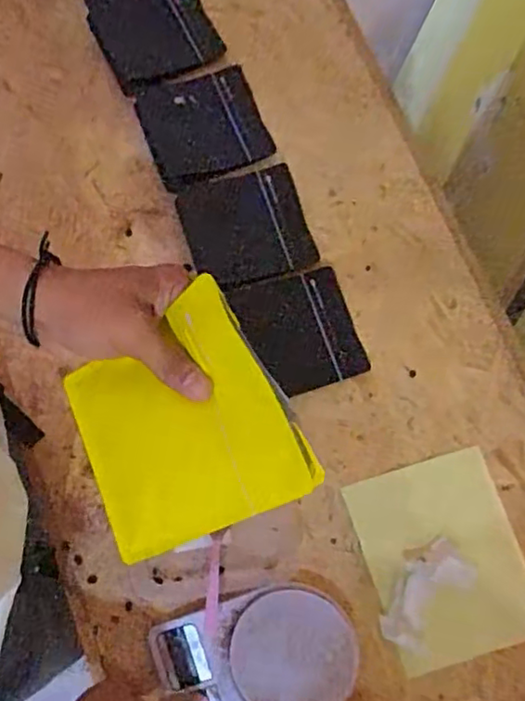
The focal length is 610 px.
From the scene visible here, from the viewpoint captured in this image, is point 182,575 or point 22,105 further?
point 22,105

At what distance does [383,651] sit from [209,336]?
0.456m

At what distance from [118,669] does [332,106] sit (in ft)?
2.390

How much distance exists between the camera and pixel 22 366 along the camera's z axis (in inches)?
26.33

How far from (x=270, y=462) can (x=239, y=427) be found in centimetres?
2.7

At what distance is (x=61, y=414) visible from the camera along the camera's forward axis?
0.658 metres

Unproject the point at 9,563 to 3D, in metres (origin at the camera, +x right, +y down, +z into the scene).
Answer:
(-0.158, 0.133, 0.349)

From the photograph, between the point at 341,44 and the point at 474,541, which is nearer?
the point at 474,541

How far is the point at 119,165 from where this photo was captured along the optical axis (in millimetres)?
759

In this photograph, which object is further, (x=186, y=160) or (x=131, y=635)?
(x=186, y=160)

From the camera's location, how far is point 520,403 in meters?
0.731

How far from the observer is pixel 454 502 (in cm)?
67.8

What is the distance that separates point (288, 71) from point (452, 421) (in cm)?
50.4

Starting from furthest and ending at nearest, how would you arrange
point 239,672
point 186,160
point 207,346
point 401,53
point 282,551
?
point 401,53 > point 186,160 > point 282,551 > point 239,672 > point 207,346

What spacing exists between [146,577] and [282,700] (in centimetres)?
18.4

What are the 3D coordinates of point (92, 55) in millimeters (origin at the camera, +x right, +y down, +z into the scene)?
(-221, -369, 803)

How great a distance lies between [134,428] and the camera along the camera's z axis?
36.8cm

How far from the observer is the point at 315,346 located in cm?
72.3

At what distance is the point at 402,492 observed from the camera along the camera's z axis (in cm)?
67.8

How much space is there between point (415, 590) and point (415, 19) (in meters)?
1.239

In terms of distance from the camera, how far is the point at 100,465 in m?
0.374

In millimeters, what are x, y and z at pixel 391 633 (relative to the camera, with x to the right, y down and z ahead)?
(135, 301, 630)

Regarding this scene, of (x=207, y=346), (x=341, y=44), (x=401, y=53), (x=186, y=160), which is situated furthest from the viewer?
(x=401, y=53)
